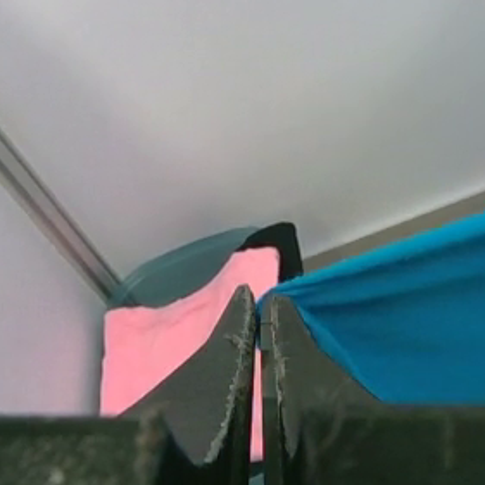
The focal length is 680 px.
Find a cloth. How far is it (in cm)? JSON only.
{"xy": [147, 342], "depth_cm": 80.8}
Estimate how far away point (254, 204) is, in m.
0.871
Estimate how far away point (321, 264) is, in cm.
90.2
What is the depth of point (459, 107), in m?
0.823
